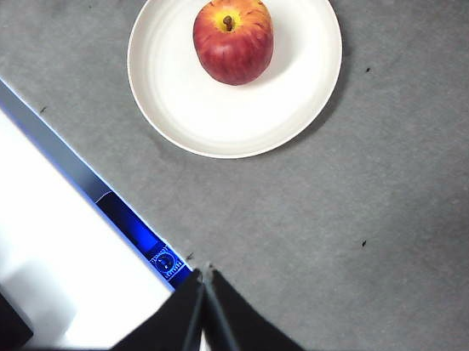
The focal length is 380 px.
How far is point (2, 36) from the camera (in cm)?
41.6
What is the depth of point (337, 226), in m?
0.355
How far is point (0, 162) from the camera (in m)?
0.399
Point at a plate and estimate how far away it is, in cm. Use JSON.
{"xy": [214, 119], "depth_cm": 37.6}
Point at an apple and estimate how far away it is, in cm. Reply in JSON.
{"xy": [233, 42], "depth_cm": 31.5}
